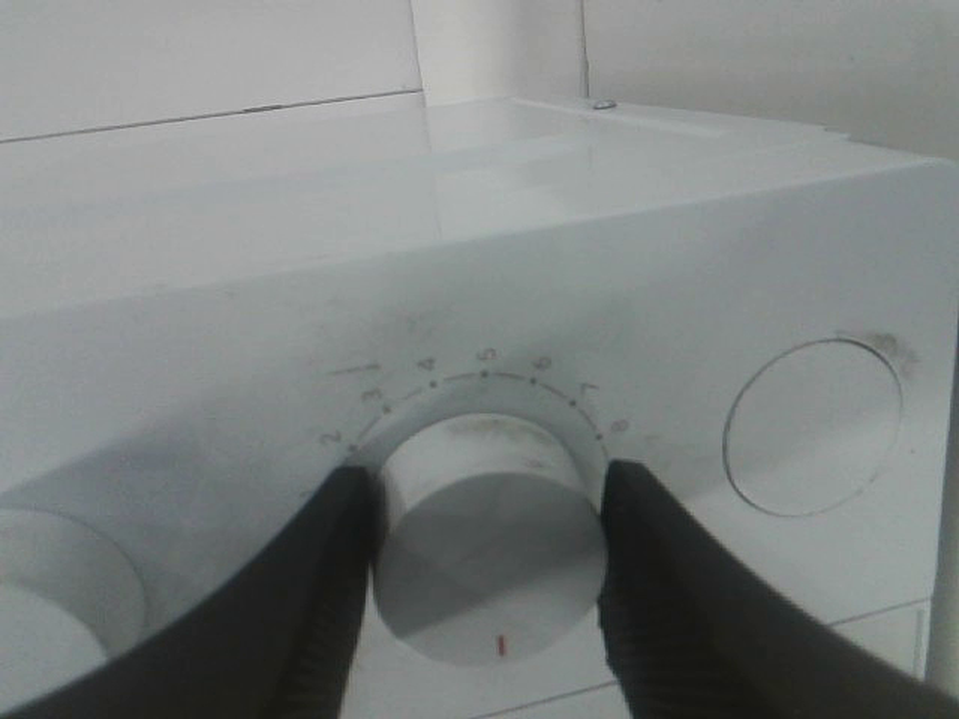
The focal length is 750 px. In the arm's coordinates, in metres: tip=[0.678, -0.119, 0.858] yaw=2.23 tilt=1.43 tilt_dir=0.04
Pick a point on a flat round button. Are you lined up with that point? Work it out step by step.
Flat round button: at (809, 426)
Going straight down, the gripper lands at: (481, 525)
Error right in the picture ≈ -0.002 m
Error up in the picture ≈ -0.010 m, ignoring height (the point only appears above the landing spot because of the viewpoint)
Picture right, in the arm's axes = (cos(yaw), sin(yaw)) = (cos(2.23), sin(2.23)) = (-0.612, 0.790)
Picture up, in the arm's axes = (-sin(yaw), cos(yaw)) = (-0.790, -0.612)
Move = error right · picture right + error up · picture up = -0.002 · (-0.612, 0.790) + (-0.010) · (-0.790, -0.612) = (0.009, 0.005) m
New position = tip + move = (0.678, -0.119) + (0.009, 0.005) = (0.687, -0.114) m
Distance to move = √(0.009² + 0.005²) = 0.010 m
Lined up (within 0.02 m)? 0.010 < 0.02, so yes
